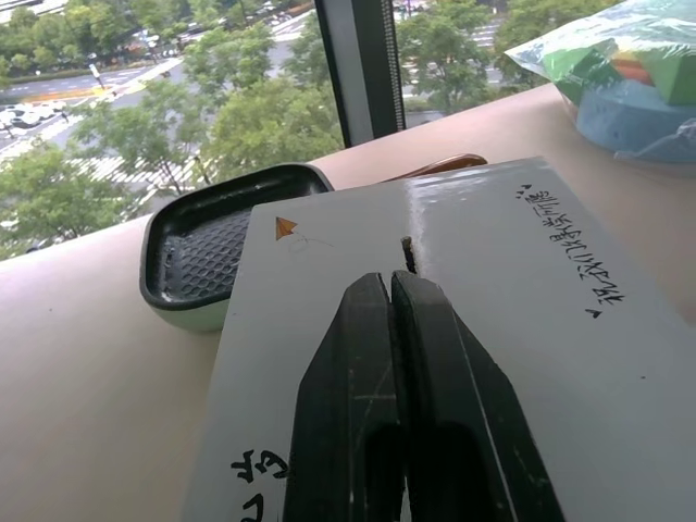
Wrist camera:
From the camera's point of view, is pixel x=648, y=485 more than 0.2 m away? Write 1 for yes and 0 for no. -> 0
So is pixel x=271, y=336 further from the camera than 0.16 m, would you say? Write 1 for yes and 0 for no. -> 0
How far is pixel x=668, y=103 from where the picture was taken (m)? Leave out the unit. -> 0.37
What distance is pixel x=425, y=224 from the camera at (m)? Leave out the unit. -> 0.15
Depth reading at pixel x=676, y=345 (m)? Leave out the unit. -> 0.10
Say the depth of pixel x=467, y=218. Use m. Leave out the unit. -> 0.15
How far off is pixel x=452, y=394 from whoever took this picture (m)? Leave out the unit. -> 0.06
